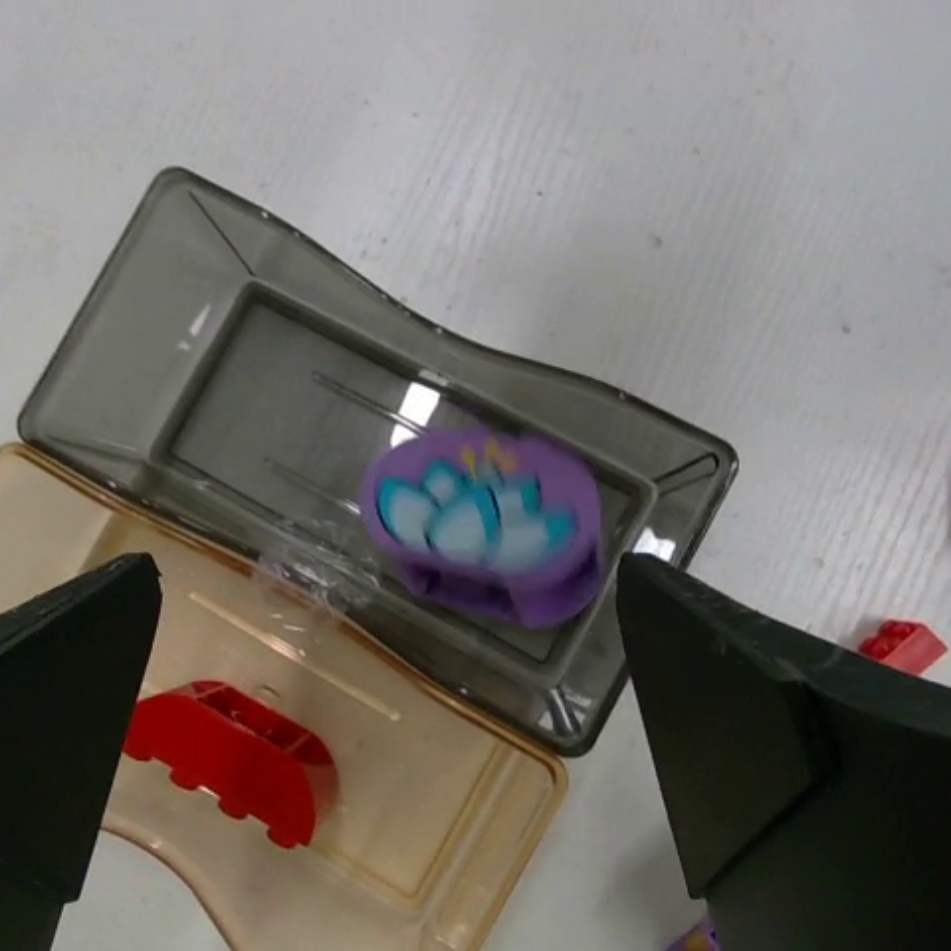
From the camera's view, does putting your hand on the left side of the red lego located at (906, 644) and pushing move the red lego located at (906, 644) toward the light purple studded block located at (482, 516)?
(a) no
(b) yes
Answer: (a) no
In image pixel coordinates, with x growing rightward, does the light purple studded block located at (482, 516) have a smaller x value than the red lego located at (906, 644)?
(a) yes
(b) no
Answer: (a) yes
